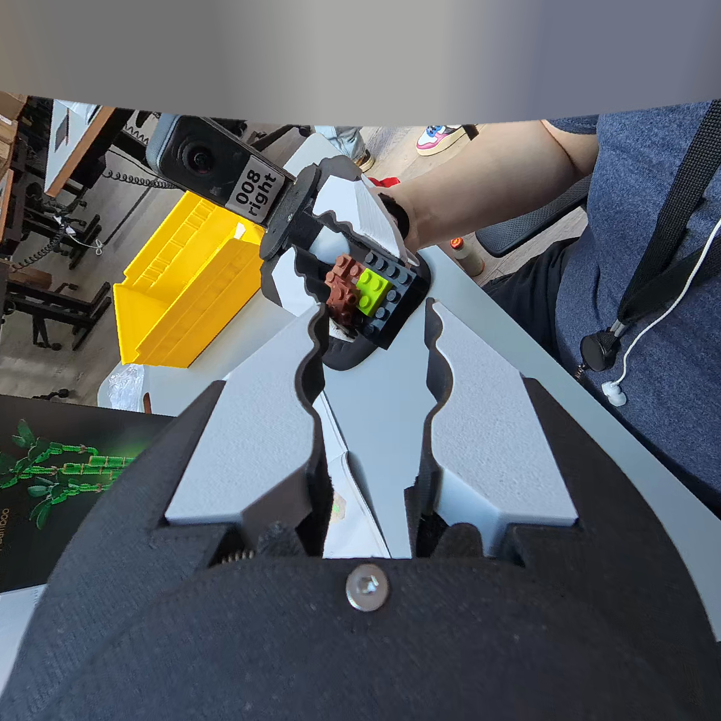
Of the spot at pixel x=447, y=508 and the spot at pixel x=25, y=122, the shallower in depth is the spot at pixel x=447, y=508.
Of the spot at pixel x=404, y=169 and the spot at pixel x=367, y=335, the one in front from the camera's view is the spot at pixel x=367, y=335.
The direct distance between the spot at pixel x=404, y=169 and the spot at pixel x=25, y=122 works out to 554.6 cm.
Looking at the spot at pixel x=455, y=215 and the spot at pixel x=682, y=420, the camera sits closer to the spot at pixel x=682, y=420.
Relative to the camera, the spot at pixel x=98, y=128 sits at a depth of 129.2 cm.
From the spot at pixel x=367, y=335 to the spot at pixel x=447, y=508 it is 8.3 cm.
